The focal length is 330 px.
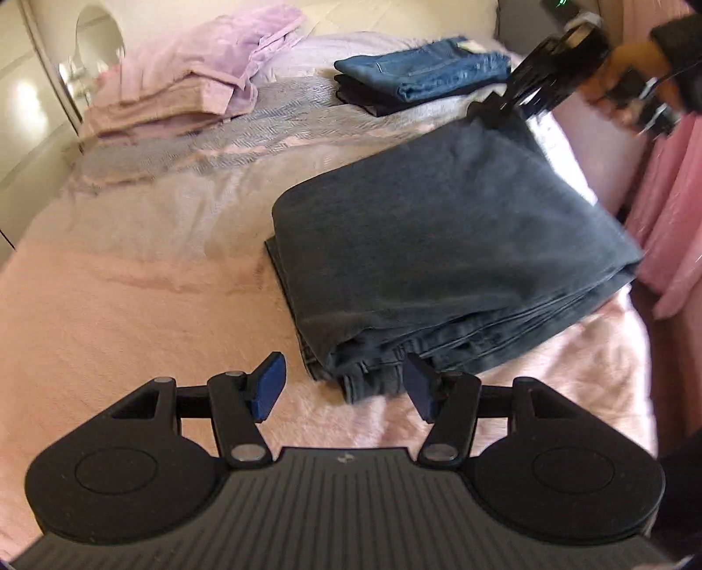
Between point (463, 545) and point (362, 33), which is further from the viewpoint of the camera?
point (362, 33)

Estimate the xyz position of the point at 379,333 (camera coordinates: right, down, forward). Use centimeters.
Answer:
(2.0, 2.8, 19.8)

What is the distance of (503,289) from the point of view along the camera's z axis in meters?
0.202

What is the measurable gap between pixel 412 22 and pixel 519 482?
1041 mm

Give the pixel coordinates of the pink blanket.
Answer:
[132, 316]

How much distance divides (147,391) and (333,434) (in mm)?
161

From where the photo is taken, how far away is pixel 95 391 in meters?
0.288

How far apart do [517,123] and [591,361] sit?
0.262 m

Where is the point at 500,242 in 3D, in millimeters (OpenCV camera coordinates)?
(113, -33, 223)

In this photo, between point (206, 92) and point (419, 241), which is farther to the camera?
point (206, 92)

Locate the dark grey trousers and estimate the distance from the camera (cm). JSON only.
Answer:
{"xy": [443, 246], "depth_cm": 23.1}

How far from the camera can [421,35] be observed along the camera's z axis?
2.379ft

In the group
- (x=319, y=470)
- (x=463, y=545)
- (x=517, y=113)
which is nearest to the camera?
(x=463, y=545)

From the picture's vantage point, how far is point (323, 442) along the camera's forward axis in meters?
0.213

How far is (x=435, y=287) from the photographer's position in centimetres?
21.0

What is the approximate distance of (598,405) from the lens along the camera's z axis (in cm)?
17.2

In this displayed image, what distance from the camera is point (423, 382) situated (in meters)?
0.105

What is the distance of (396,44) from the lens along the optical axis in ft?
2.296

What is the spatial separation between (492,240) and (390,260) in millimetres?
79
